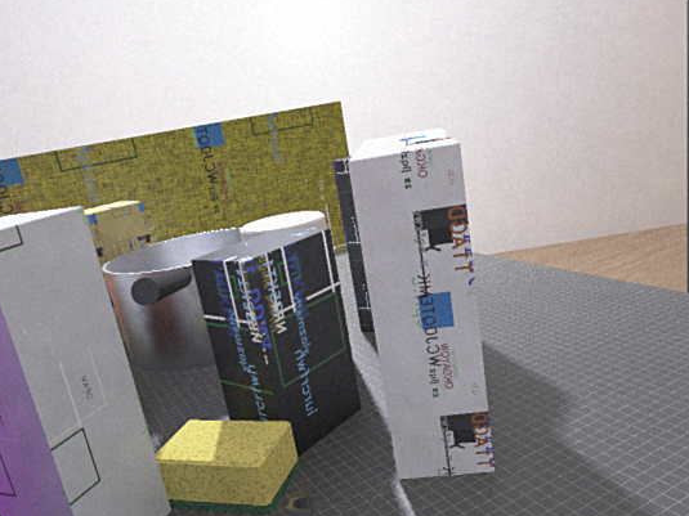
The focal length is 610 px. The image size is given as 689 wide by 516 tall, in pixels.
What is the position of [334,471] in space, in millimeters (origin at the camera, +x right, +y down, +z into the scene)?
(-7, 152, 425)

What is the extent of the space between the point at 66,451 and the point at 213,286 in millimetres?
148

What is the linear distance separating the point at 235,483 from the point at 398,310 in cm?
15.5

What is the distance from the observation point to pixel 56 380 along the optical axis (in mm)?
332

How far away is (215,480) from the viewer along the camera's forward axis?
39.2 centimetres

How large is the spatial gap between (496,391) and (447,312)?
0.164m

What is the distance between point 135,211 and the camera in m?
0.790

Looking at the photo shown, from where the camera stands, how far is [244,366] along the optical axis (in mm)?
440

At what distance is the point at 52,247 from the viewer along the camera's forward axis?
337mm

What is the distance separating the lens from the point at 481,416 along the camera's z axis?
38.6 cm

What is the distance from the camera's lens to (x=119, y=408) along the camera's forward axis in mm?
372

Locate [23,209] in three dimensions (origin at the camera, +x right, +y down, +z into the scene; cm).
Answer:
(-51.1, -7.8, 96.8)

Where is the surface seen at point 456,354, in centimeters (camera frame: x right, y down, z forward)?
(6.9, 6.0, 37.7)

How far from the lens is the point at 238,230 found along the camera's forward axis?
0.806m

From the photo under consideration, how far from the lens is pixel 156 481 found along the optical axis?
1.303 ft
